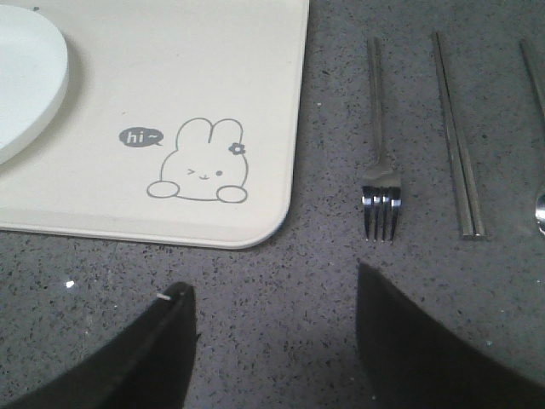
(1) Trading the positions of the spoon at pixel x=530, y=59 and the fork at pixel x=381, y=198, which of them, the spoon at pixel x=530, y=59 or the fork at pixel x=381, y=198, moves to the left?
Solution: The spoon.
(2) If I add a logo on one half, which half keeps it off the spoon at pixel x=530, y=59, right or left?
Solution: Left.
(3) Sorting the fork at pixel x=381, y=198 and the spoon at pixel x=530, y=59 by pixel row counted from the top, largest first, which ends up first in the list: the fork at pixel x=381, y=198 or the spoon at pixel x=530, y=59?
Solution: The fork.
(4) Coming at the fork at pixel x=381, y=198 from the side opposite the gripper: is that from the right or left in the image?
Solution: Right.
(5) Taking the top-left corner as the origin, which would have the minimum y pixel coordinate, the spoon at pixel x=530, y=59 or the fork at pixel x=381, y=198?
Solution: The spoon.
